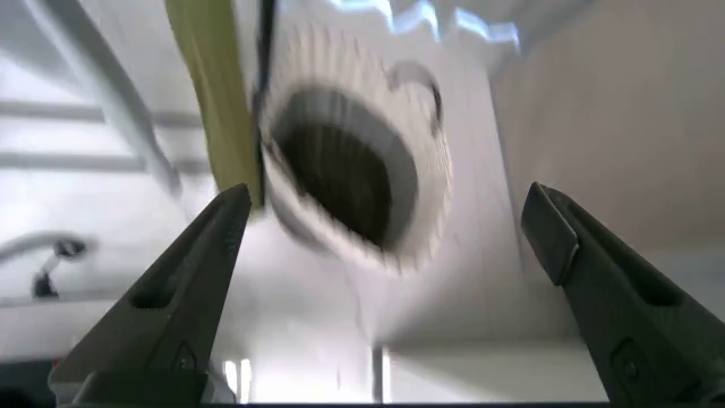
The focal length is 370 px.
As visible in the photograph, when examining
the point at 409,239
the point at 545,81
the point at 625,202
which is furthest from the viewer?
the point at 545,81

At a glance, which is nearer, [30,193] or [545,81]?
[30,193]

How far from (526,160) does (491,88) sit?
36.4cm

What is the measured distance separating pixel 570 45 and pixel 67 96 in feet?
4.935

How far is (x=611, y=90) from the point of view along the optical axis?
1032 mm

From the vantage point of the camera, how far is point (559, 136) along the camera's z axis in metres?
1.181

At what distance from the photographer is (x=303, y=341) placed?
3.402 ft

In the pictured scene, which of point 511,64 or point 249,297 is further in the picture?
point 511,64

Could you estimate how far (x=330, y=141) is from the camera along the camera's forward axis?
1.081m

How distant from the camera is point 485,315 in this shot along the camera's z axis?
121.5cm

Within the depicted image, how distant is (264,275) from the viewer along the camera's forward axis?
3.449 ft

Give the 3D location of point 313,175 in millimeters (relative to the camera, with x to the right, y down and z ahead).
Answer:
(-142, -78, 1070)

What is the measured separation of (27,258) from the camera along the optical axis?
0.891 metres

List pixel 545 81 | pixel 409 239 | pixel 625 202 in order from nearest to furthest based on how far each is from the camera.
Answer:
pixel 409 239, pixel 625 202, pixel 545 81

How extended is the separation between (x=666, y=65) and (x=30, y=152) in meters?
1.647

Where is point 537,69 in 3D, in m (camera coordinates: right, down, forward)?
(0.610, -0.459, 1.273)

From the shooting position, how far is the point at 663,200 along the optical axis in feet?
2.948

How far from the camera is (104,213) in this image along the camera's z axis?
0.966 metres

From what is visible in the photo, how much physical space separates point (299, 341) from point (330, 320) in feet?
0.342

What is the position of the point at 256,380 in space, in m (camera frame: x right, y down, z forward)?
(-0.284, 0.481, 0.979)

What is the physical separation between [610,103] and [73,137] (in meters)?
1.497

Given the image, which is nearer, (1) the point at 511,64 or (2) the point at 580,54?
(2) the point at 580,54

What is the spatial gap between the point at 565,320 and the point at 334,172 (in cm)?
97.8
